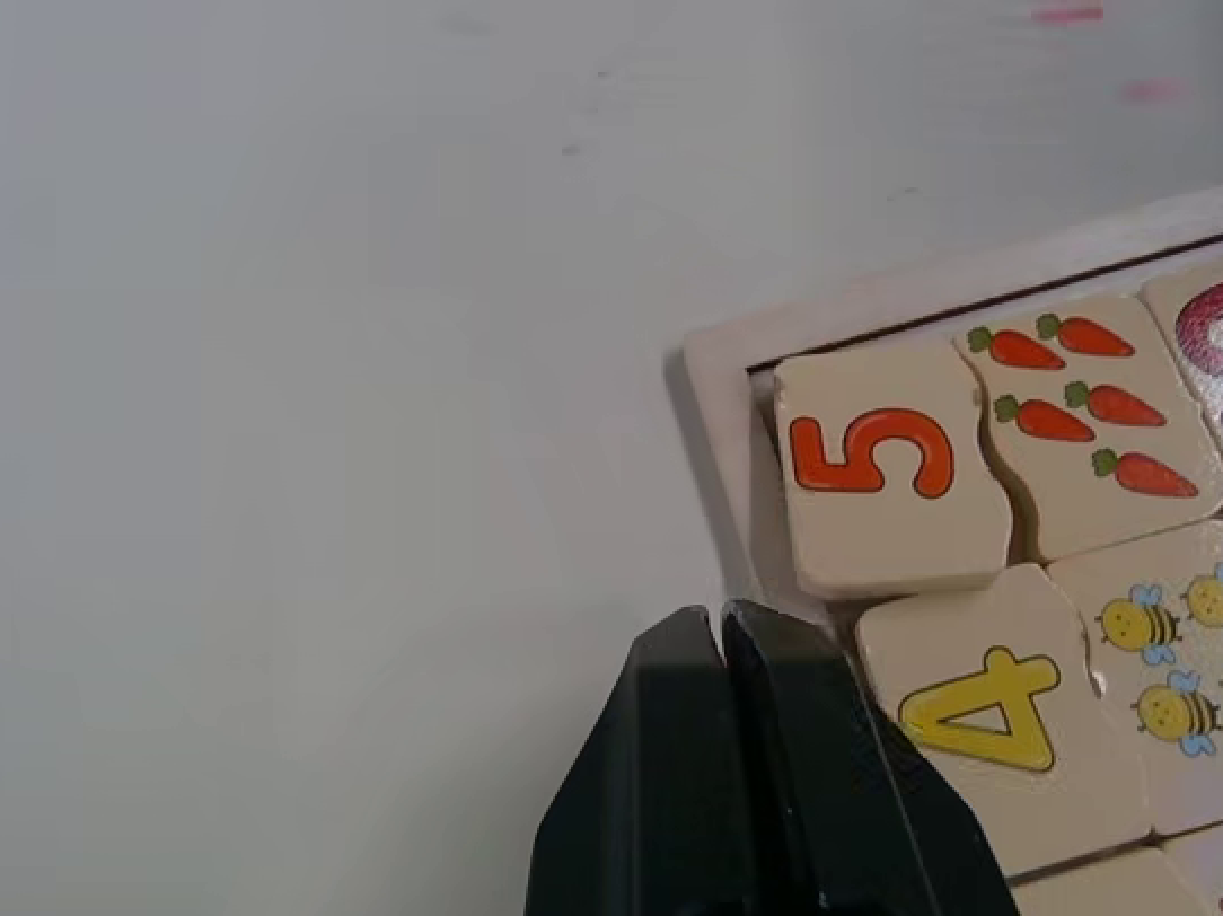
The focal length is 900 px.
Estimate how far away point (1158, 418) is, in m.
0.121
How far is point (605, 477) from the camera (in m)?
0.129
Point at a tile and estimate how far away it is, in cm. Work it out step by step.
Position in the image: (1102, 445)
Edges: (1057, 302), (1133, 536)
Apparent size = √((1133 − 1057)² + (536 − 302)²) = 246 px
Real size ≈ 3.5 cm
Depth = focal length × real size / apparent size = 900 × 3.5 / 246 = 12.8 cm
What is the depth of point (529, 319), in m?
0.138
